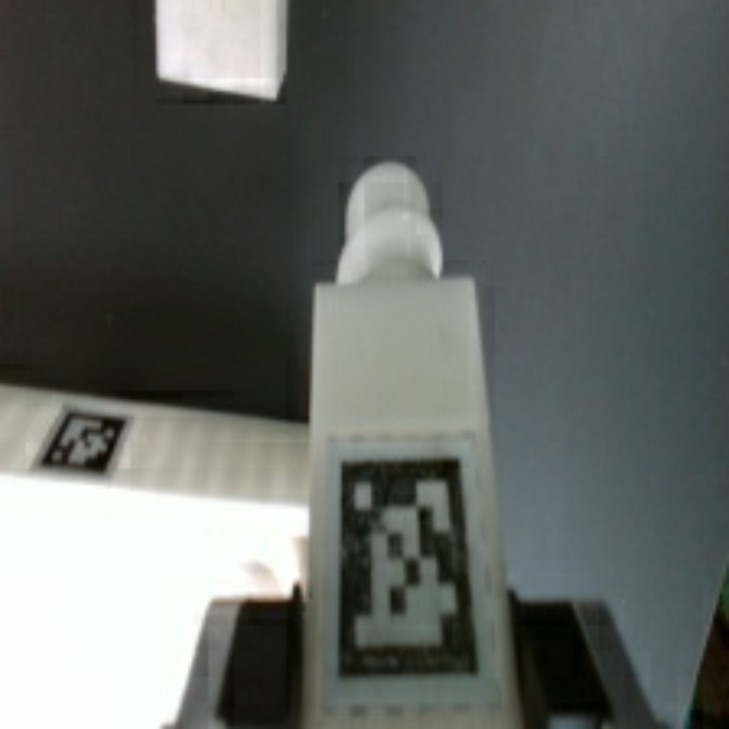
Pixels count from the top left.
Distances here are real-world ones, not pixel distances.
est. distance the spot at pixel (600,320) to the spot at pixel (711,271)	4 cm
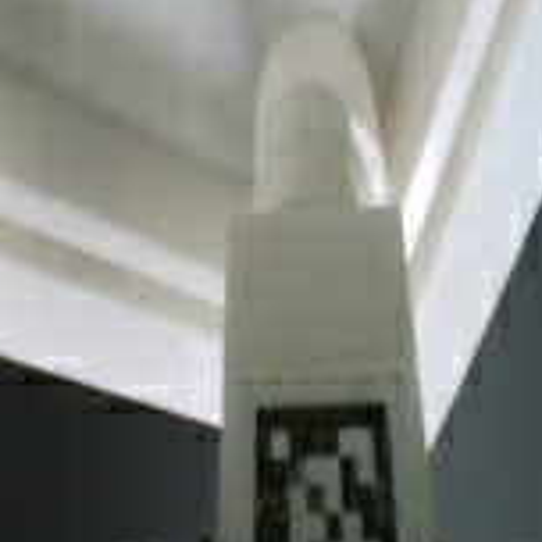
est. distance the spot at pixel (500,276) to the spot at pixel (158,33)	10 cm
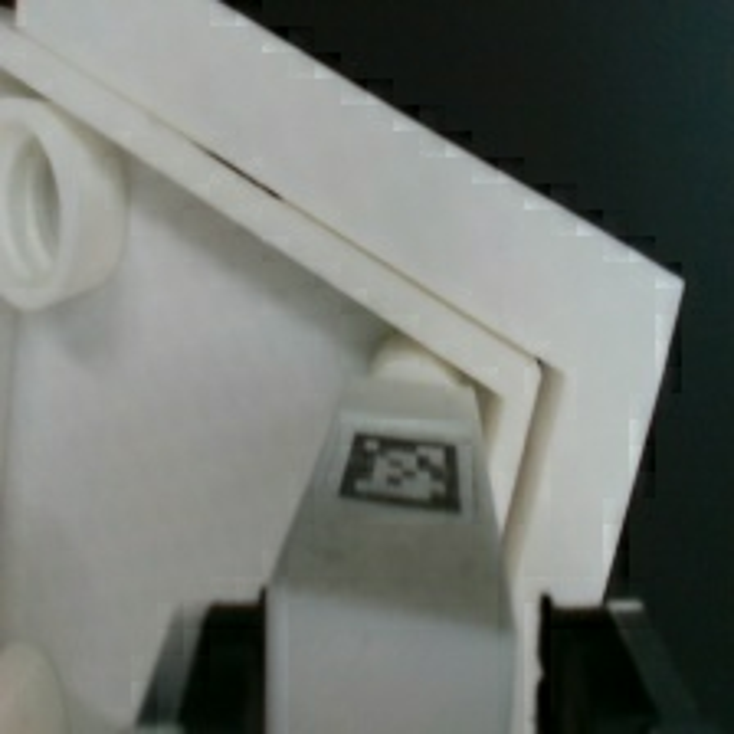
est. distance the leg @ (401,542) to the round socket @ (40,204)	13 cm
